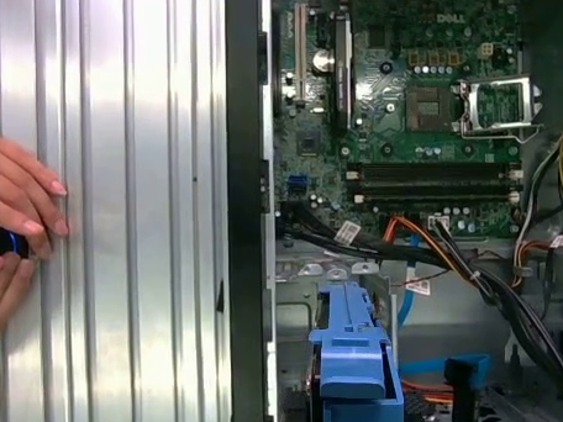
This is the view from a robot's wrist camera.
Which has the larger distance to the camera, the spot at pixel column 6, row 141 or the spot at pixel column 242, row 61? the spot at pixel column 6, row 141
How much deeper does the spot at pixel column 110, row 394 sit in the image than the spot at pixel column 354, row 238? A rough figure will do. about 9 cm
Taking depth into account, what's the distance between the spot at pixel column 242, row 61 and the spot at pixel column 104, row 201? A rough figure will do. about 24 cm
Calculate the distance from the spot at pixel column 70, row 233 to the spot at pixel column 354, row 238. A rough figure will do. about 26 cm
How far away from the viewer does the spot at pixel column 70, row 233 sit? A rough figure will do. about 46 cm
